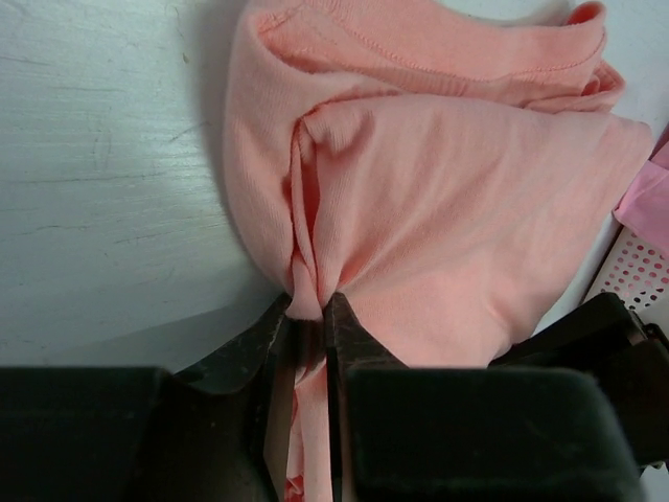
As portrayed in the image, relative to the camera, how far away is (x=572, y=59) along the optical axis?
19.0cm

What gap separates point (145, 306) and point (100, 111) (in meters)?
0.053

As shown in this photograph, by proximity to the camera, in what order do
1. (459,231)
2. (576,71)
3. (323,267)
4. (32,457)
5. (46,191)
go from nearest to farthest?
(32,457)
(46,191)
(323,267)
(459,231)
(576,71)

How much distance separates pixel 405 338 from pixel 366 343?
0.088 m

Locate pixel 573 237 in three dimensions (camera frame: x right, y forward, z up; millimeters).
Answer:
(150, 247, 10)

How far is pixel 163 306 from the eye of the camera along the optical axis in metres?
0.119

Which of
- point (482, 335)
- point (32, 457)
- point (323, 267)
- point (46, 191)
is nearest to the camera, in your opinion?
point (32, 457)

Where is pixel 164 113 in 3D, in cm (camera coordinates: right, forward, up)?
(-3.7, 9.4, 3.3)

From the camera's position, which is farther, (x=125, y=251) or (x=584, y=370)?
(x=584, y=370)

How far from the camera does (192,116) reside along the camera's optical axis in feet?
0.325

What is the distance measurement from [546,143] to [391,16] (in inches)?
3.86

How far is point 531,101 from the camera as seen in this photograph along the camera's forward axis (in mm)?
195

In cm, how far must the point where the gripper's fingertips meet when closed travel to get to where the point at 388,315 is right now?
3.5

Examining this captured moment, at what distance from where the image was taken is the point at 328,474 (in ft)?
0.527

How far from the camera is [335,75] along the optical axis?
0.378 feet

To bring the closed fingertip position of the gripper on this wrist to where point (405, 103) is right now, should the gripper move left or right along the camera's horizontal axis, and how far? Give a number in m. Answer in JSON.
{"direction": "right", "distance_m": 0.030}

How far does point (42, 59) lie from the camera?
0.076 metres

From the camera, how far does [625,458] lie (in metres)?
0.030

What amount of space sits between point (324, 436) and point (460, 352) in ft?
0.311

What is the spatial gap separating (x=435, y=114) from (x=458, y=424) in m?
0.126

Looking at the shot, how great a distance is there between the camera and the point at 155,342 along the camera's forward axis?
12.3 cm

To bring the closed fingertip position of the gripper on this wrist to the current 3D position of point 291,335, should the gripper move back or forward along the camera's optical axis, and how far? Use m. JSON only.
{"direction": "back", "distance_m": 0.022}

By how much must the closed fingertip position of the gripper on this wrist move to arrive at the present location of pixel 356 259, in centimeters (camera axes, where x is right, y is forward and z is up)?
(1.6, -1.0, 1.5)

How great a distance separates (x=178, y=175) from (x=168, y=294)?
0.035 m

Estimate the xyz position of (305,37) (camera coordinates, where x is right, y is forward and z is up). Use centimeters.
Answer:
(-0.6, 10.7, 5.7)

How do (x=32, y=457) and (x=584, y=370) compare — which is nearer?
(x=32, y=457)
